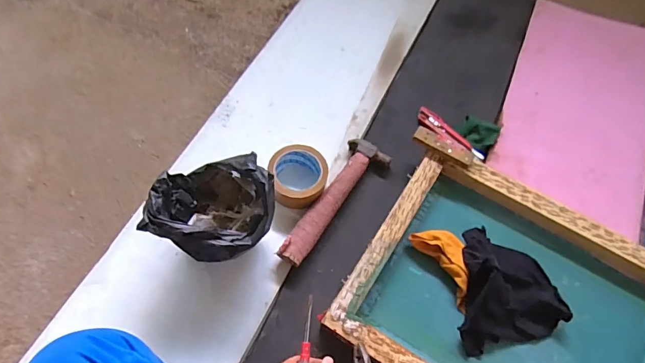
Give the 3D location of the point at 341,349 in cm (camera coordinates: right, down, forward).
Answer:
(2.7, 24.9, 57.6)

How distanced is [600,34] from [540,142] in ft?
1.035

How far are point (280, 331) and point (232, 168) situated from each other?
0.251 meters

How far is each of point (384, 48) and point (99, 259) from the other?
66.1 centimetres

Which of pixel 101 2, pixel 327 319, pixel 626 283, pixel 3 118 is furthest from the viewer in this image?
pixel 101 2

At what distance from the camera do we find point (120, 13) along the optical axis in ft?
2.755

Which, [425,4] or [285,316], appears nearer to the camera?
[285,316]

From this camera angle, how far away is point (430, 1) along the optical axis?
0.883 meters

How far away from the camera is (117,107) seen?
0.746 metres

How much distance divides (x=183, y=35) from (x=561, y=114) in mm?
758

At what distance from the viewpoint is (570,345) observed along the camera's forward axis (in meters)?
0.589

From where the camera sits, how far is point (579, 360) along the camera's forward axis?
581mm

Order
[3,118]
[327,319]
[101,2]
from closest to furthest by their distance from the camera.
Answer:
[327,319] < [3,118] < [101,2]

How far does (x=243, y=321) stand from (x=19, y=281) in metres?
0.360

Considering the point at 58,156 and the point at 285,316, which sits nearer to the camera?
the point at 285,316

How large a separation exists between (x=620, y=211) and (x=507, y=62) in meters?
0.347

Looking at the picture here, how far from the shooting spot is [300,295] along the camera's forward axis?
0.602 meters

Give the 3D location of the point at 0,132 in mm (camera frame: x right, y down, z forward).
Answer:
(-589, -90, 696)

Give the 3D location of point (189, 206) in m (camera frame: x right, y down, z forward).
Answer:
(-0.194, 0.037, 0.564)

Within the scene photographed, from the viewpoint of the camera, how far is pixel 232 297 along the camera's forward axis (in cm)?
59.6

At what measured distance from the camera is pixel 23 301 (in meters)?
0.571

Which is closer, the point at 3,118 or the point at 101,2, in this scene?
the point at 3,118

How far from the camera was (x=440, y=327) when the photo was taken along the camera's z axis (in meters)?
0.587
